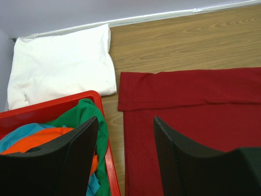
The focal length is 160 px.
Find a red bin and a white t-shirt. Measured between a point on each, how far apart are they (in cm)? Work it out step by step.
Red bin: pixel (53, 104), depth ≈ 31.6 cm
White t-shirt: pixel (61, 69), depth ≈ 41.2 cm
Difference across the image ≈ 9.1 cm
Depth difference = 41.2 - 31.6 = 9.6 cm
Total distance = √(difference across the image² + depth difference²) = √(9.1² + 9.6²) = 13.2 cm
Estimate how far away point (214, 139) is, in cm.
34.7
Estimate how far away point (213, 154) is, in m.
0.063
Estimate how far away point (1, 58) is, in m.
0.471
